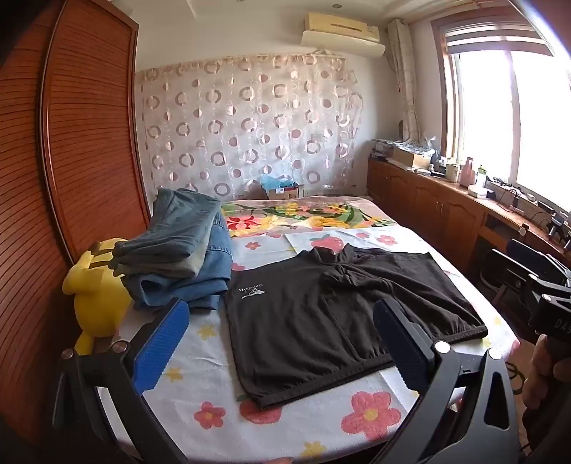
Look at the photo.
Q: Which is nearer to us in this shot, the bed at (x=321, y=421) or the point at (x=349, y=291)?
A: The bed at (x=321, y=421) is the nearer one.
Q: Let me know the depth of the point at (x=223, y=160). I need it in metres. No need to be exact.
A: Its depth is about 2.05m.
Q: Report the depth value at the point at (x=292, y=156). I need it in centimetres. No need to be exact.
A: That's 214cm.
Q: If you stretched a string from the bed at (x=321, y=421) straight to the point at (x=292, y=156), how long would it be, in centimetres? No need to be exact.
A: They're about 222cm apart.
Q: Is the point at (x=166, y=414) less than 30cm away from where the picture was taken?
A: yes
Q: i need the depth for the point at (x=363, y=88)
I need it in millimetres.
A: The point at (x=363, y=88) sits about 1847mm away.
